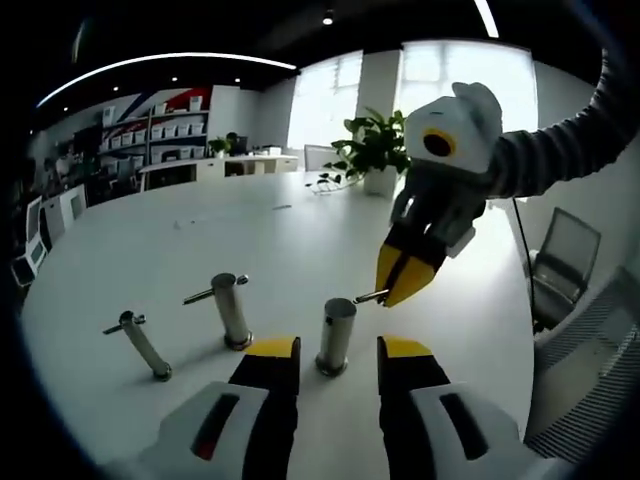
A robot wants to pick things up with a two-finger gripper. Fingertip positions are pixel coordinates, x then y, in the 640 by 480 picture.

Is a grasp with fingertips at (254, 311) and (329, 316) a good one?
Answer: No

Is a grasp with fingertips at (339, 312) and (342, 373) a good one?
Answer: Yes

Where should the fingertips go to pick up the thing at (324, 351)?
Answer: [[292, 335], [374, 339]]

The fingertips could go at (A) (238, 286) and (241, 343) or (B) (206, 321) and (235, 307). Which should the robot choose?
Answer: A

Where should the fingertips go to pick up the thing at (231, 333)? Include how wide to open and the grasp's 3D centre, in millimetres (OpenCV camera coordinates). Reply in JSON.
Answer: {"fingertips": [[178, 323], [267, 305]], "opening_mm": 75, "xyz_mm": [-84, 54, 139]}

